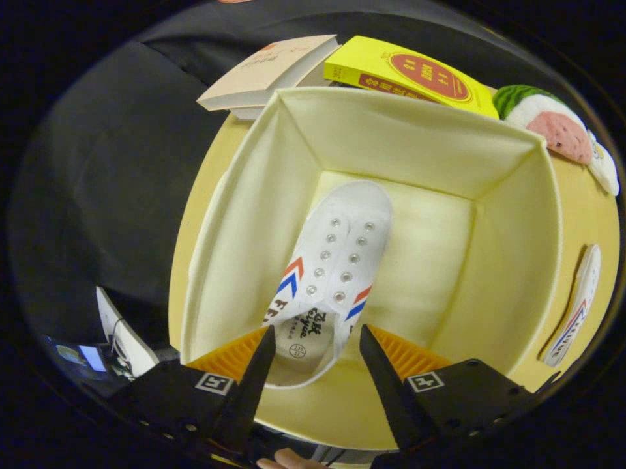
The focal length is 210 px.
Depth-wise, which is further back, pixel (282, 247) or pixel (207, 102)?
pixel (207, 102)

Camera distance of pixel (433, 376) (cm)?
5.6 cm

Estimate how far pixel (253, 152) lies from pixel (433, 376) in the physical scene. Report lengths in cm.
17.4 cm

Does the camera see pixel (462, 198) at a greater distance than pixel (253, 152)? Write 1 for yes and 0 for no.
1

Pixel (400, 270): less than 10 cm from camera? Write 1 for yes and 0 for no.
0

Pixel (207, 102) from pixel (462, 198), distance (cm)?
40.6 cm

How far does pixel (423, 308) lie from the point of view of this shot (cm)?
19.4 cm

